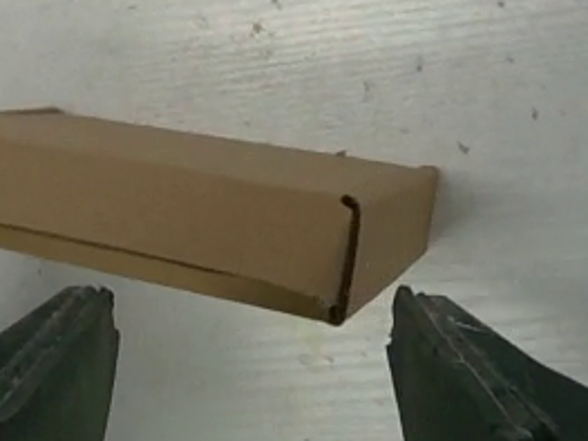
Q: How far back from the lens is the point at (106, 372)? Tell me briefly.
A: Looking through the camera, the point at (106, 372) is about 13 centimeters away.
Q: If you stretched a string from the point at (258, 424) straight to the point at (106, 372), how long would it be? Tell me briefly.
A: Between the point at (258, 424) and the point at (106, 372), the distance is 16 centimeters.
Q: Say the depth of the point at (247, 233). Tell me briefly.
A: The depth of the point at (247, 233) is 18 centimeters.
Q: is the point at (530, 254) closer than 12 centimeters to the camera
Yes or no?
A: No.
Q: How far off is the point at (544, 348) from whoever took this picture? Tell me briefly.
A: The point at (544, 348) is at a depth of 25 centimeters.
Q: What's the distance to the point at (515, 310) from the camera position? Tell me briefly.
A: Seen from the camera, the point at (515, 310) lies at a depth of 25 centimeters.
